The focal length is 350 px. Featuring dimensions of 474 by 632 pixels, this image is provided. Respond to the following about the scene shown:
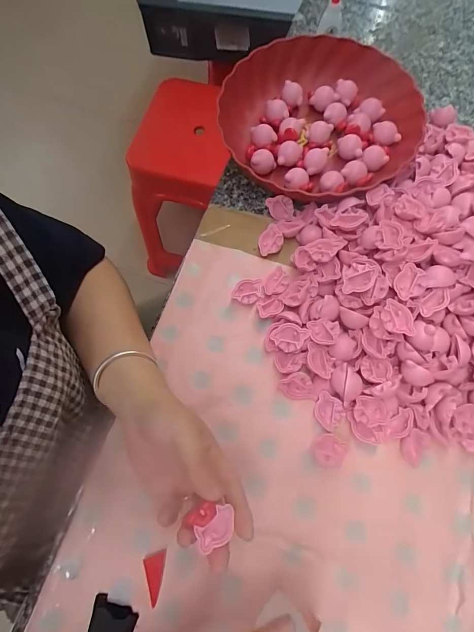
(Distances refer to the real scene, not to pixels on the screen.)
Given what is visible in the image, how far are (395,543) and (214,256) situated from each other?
1.090 ft

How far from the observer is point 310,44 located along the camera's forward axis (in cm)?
44.6

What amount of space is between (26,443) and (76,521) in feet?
0.349

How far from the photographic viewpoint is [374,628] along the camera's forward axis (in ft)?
0.982

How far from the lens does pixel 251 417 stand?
0.355 m

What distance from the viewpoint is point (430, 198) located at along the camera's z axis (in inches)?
14.43

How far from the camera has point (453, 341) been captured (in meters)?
0.330

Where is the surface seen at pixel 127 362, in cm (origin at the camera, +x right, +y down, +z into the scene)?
(-10.4, 4.4, 33.6)

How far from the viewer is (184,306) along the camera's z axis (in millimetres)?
389

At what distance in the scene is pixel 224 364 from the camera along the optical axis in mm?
373

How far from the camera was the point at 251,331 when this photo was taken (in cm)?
38.2

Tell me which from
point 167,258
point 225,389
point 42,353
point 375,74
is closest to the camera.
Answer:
point 42,353

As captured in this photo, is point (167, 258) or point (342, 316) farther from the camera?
point (167, 258)

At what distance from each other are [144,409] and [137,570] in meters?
0.150

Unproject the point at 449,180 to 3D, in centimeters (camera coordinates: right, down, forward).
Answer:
(23.7, -15.1, 39.3)

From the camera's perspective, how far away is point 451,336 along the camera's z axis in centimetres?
33.3

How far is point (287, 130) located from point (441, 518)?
0.445m

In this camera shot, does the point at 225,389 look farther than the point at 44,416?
Yes

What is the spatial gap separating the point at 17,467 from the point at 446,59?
0.702m

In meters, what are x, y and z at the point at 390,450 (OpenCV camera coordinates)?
(0.150, 0.132, 0.346)

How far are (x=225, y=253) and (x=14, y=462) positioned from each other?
275 mm

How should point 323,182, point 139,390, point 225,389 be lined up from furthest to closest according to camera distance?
point 323,182, point 225,389, point 139,390

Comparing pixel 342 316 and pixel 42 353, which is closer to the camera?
pixel 42 353
